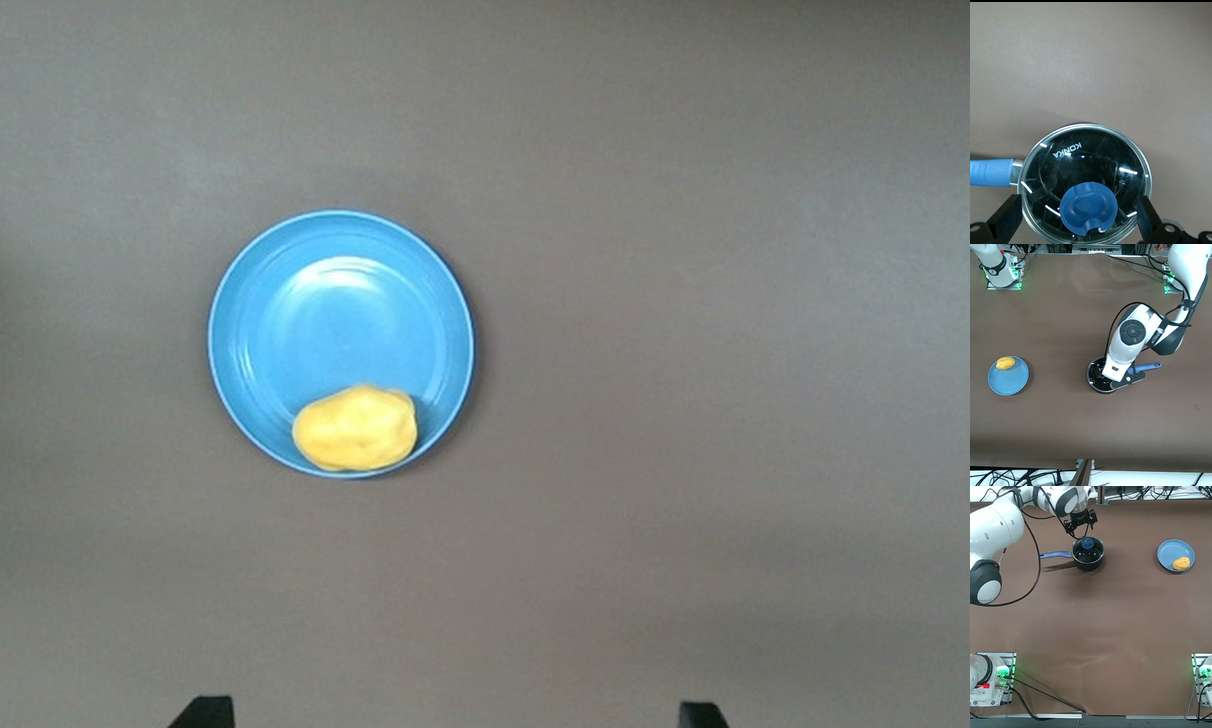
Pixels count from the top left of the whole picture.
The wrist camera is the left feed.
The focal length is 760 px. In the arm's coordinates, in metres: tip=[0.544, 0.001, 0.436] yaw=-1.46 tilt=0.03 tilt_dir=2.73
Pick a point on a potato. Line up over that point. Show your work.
Potato: at (355, 428)
Where the gripper would land: (501, 441)
Error right in the picture ≈ -0.105 m
Error up in the picture ≈ 0.017 m
Picture right, in the arm's axes = (cos(yaw), sin(yaw)) = (cos(-1.46), sin(-1.46)) = (0.111, -0.994)
Picture up, in the arm's axes = (-sin(yaw), cos(yaw)) = (0.994, 0.111)
Move = error right × picture right + error up × picture up = -0.105 × (0.111, -0.994) + 0.017 × (0.994, 0.111) = (0.005, 0.106) m
New position = tip + move = (0.544, 0.001) + (0.005, 0.106) = (0.549, 0.107) m
Distance to move = √(0.005² + 0.106²) = 0.106 m
Lined up before moving (within 0.02 m)? 0.106 ≥ 0.02, so no
